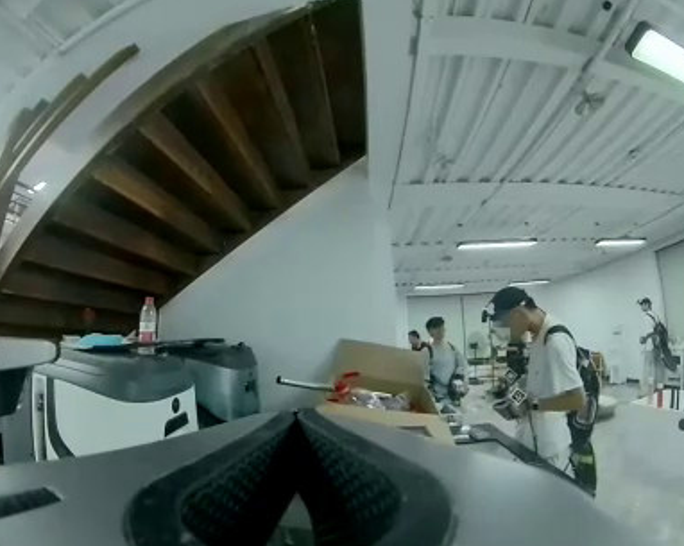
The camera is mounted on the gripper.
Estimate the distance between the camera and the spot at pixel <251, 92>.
1.062m
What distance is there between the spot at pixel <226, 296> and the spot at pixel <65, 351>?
1.302m
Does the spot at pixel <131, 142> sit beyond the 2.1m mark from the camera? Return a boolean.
False
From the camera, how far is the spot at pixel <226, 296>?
1.861m
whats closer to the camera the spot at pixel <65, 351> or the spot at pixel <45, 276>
The spot at pixel <65, 351>
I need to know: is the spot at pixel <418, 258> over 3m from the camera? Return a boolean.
True
